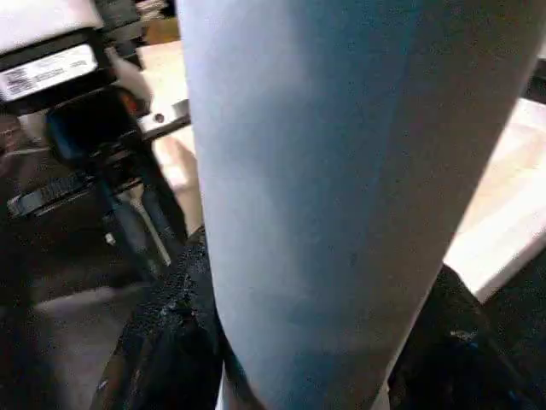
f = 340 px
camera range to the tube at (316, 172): 46 mm.
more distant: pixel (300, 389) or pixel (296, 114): Pixel (300, 389).
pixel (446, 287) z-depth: 74 mm.
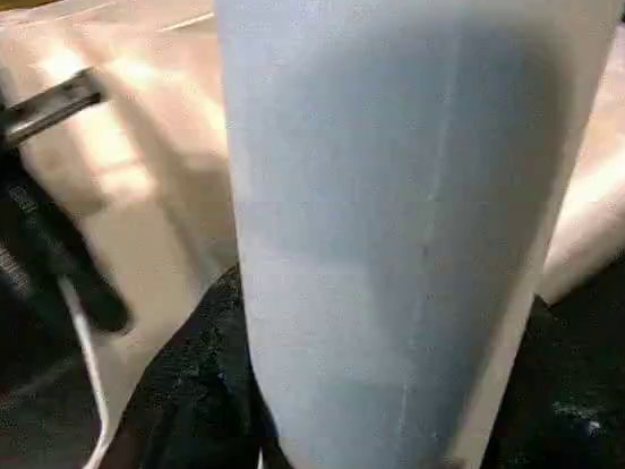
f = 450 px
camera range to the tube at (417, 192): 47 mm.
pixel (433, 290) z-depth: 52 mm.
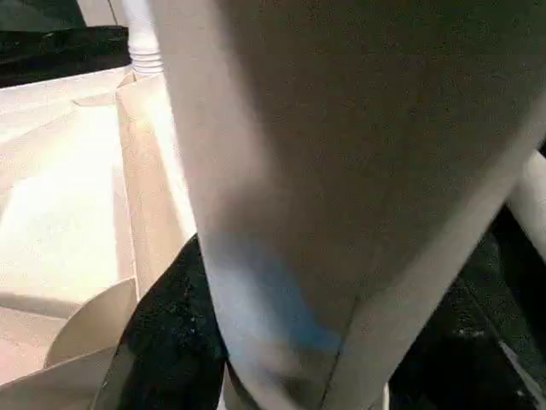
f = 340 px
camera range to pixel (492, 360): 61 mm.
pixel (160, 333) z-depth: 63 mm.
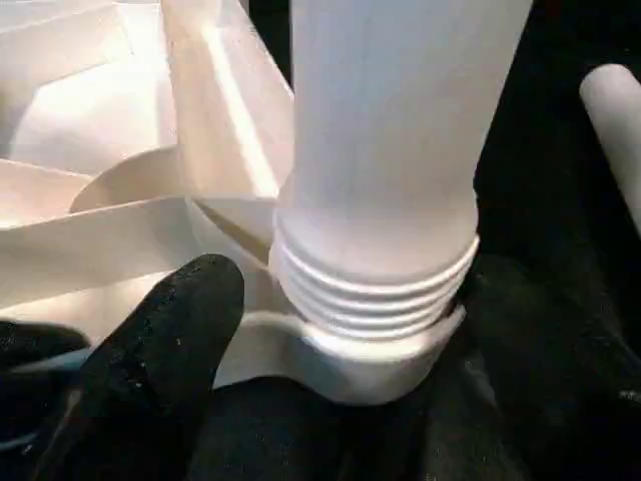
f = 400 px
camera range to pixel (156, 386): 63 mm.
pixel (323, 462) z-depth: 137 mm.
